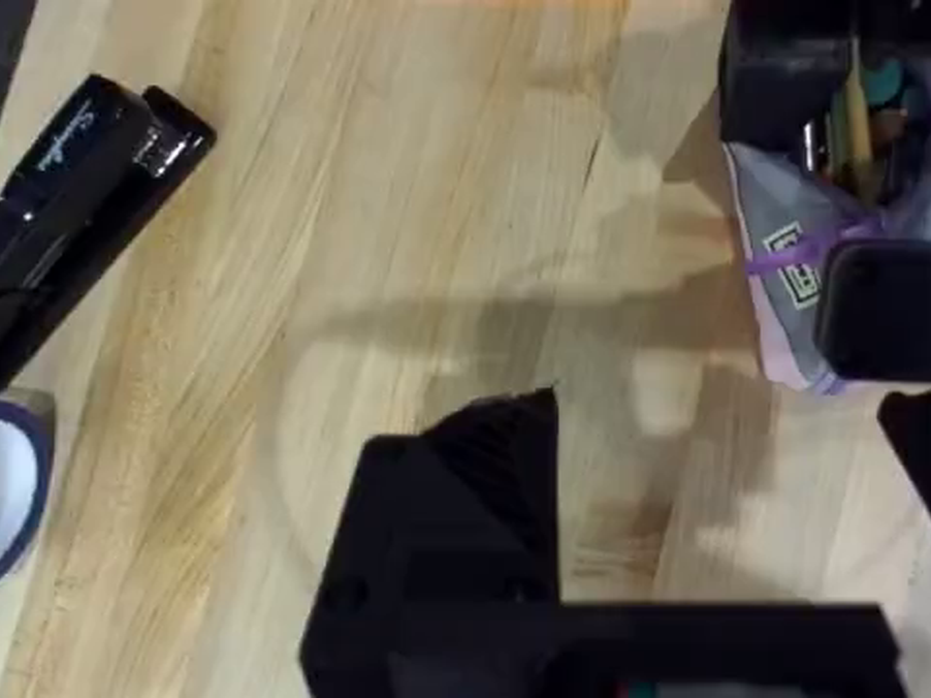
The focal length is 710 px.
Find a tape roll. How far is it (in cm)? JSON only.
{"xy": [16, 437], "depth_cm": 35.0}
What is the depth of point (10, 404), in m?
0.339
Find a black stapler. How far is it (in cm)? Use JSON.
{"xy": [125, 144], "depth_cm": 34.2}
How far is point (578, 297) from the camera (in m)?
0.390
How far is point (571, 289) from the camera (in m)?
0.390
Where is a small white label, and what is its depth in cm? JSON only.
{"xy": [802, 280], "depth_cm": 34.1}
